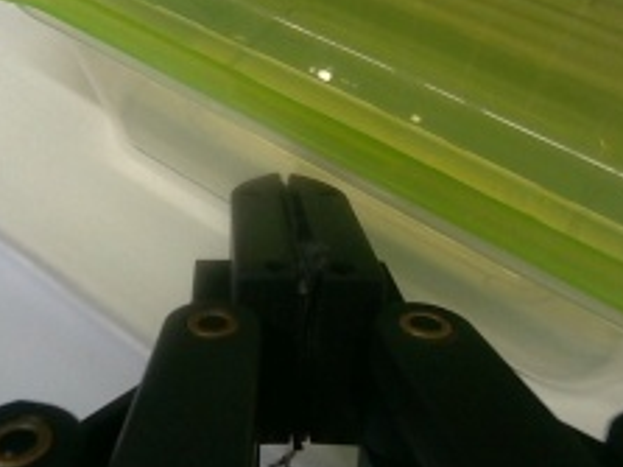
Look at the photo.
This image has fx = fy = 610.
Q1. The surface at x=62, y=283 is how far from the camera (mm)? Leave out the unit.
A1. 129

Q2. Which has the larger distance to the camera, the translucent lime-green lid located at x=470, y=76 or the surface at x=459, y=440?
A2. translucent lime-green lid located at x=470, y=76

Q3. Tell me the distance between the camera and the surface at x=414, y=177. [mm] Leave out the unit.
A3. 84

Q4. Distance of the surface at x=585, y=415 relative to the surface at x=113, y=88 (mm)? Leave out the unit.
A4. 108

